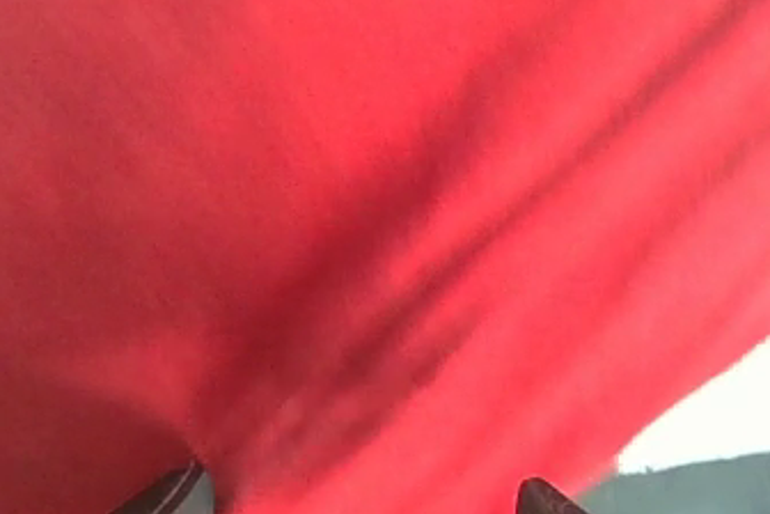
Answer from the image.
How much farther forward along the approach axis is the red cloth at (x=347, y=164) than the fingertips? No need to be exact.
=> 2 centimeters more.
